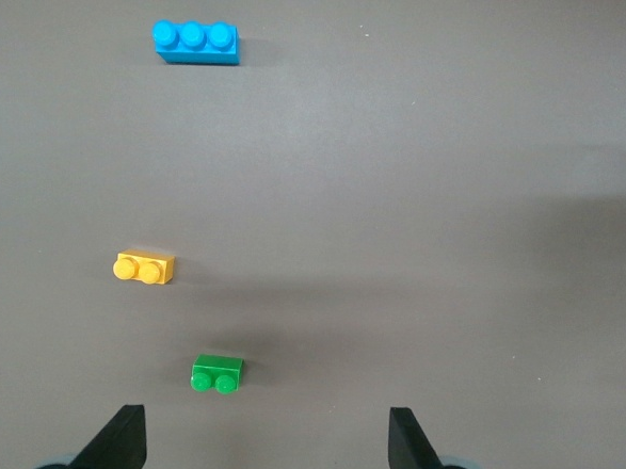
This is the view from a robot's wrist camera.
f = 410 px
(1) I want to touch the block at column 189, row 43. How should I move, in my own frame?
Solution: 11.1 centimeters left / 28.2 centimeters up / 32.9 centimeters forward
(2) fingers to the green two-stud brick at column 218, row 372 how far
Solution: 39.9 centimeters
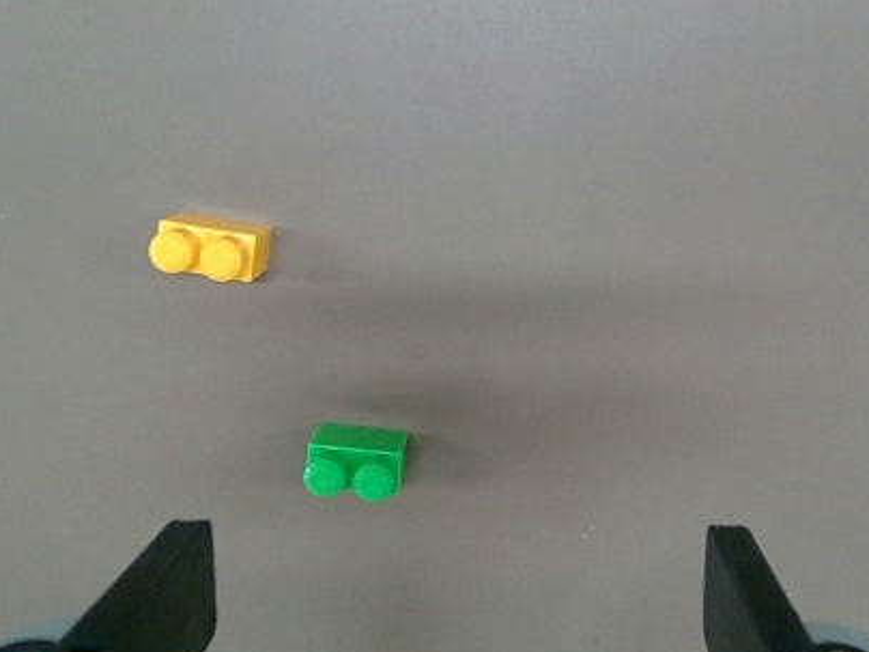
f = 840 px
(3) fingers to the green two-stud brick at column 353, row 457 how far
Solution: 40.5 centimeters
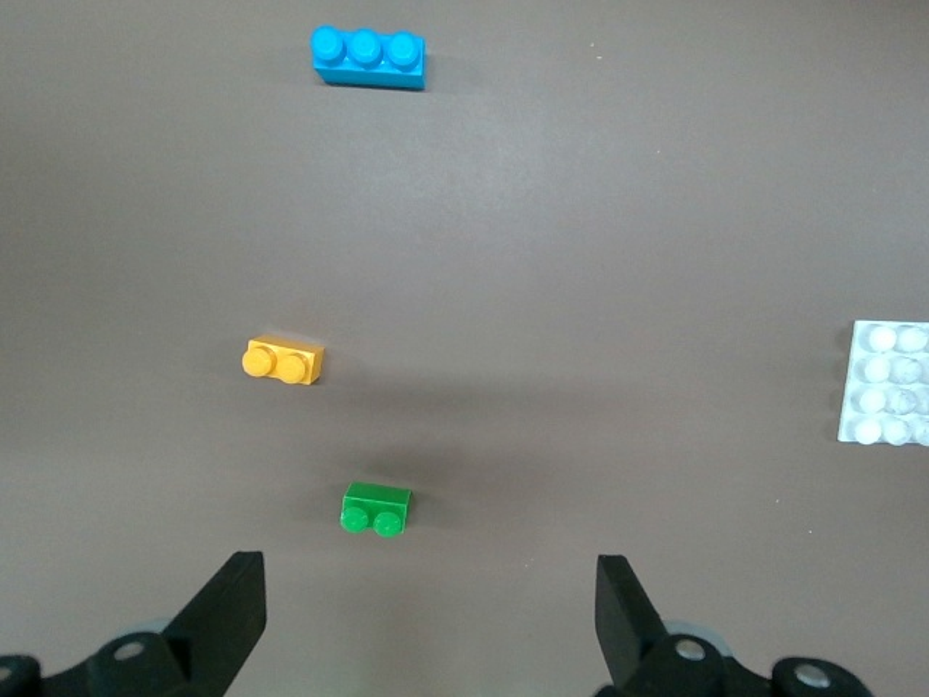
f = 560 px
(4) fingers to the green two-stud brick at column 375, row 507 how far
Solution: 39.6 centimeters
